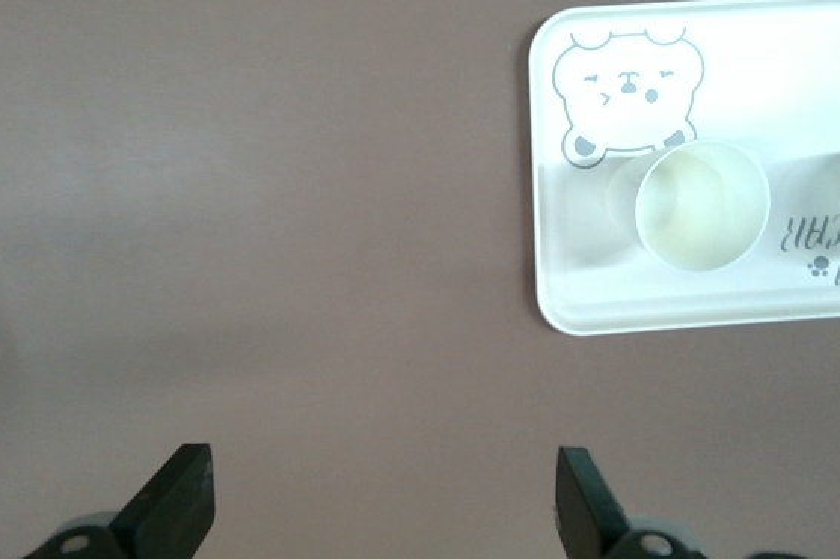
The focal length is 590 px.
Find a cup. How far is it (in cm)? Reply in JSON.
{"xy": [692, 201], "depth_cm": 40.8}
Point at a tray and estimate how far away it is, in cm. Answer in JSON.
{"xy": [786, 77], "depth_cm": 39.4}
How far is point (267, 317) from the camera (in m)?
0.419
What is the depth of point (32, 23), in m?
0.383
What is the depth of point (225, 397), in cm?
42.9
